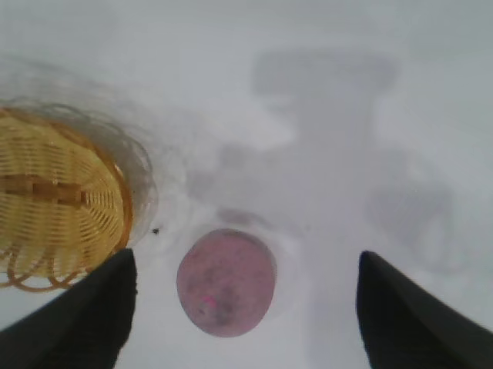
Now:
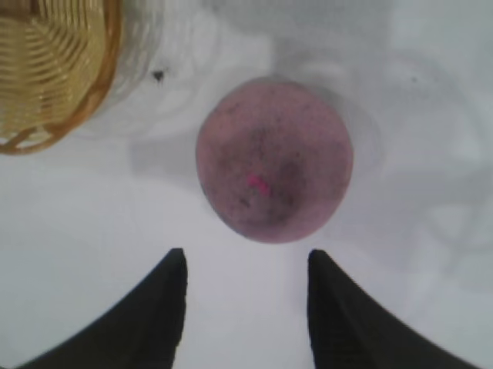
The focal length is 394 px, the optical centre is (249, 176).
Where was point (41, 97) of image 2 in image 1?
[83, 250]
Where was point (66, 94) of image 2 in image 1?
[99, 248]
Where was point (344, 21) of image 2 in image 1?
[262, 198]
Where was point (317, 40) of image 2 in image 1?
[248, 208]
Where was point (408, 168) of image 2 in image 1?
[313, 284]
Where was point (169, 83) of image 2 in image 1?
[162, 235]
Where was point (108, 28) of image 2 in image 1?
[126, 215]
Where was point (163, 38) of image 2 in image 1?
[158, 210]
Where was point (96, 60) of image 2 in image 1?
[118, 230]
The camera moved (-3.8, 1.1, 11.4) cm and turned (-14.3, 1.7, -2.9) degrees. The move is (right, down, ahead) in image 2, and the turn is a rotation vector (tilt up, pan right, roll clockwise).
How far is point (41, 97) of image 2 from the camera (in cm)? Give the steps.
In image 1: (83, 250)
Lens distortion: small
Without the rotation = (83, 250) rotated by (14.3, -1.7, 2.9) degrees = (70, 142)
Shift in y = 142 - 97 = 45 px
Pixels from centre = 142 - 176 = -34 px
Depth = (focal length * move down - pixels from centre * move ahead) / shift = (394 * 1.1 - (-34) * 11.4) / 45 = (433.4 - (-387.6)) / 45 = 821 / 45 = 18.2 cm
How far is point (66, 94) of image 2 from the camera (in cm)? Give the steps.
In image 1: (99, 248)
Lens distortion: small
Without the rotation = (99, 248) rotated by (14.3, -1.7, 2.9) degrees = (86, 141)
Shift in y = 141 - 94 = 47 px
Pixels from centre = 141 - 176 = -35 px
Depth = (focal length * move down - pixels from centre * move ahead) / shift = (394 * 1.1 - (-35) * 11.4) / 47 = (433.4 - (-399)) / 47 = 832.4 / 47 = 17.7 cm
